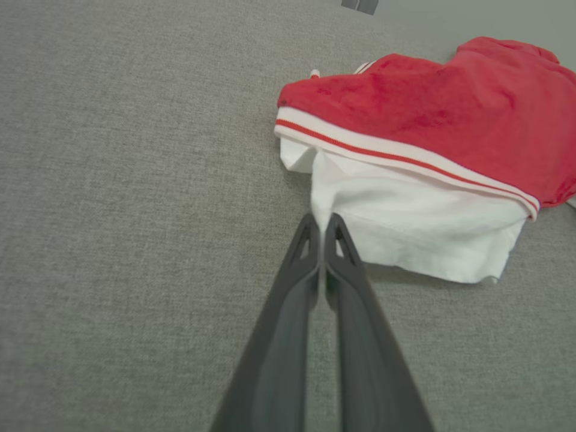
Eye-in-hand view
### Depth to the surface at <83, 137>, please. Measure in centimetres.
Around 15.0 cm

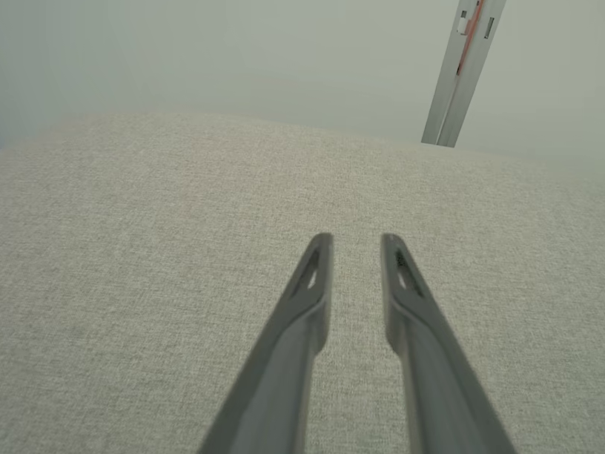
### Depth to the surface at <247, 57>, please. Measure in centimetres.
Around 69.6 cm

